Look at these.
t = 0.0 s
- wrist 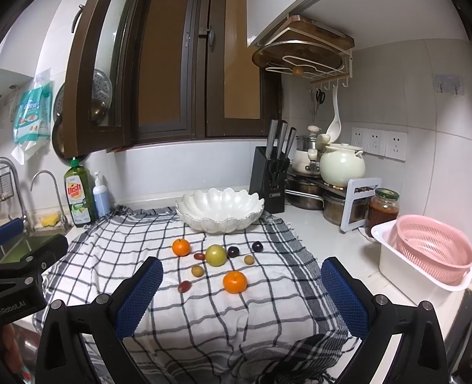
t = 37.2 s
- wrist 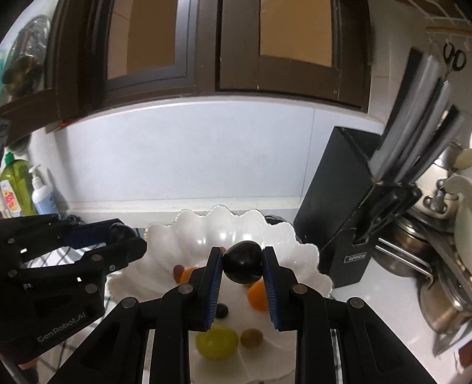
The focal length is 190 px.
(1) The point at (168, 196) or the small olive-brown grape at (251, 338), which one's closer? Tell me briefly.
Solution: The small olive-brown grape at (251, 338) is closest.
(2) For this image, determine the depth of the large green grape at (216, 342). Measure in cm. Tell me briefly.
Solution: I'd say 15.5 cm.
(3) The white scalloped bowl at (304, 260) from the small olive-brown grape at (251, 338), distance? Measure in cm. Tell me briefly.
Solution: About 13.2 cm apart.
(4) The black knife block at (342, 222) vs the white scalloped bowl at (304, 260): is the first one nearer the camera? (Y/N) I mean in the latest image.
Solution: Y
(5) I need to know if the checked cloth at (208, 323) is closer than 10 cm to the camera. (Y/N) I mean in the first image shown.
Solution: N
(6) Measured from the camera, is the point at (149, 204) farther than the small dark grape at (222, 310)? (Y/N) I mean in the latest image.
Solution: Y
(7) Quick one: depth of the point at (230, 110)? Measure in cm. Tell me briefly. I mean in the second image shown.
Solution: The point at (230, 110) sits about 30.3 cm away.
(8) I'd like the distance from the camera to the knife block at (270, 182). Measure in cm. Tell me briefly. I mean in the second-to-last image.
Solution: Maybe 65.3 cm.
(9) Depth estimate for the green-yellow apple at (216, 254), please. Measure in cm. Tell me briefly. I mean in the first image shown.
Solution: Roughly 39.8 cm from the viewpoint.
